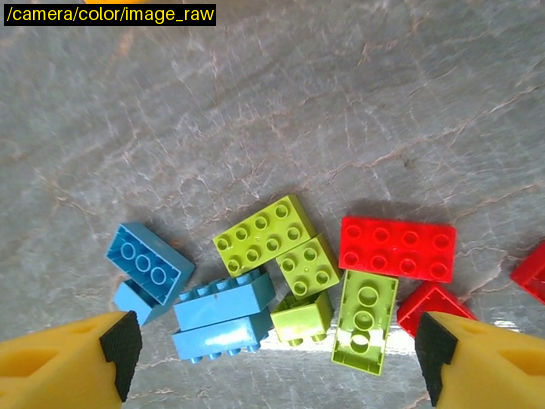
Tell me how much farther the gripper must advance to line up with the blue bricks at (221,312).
9.8cm
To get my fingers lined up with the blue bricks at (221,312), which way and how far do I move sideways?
3.6cm to the left
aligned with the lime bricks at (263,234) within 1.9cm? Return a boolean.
false
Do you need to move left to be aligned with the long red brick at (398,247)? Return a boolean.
false
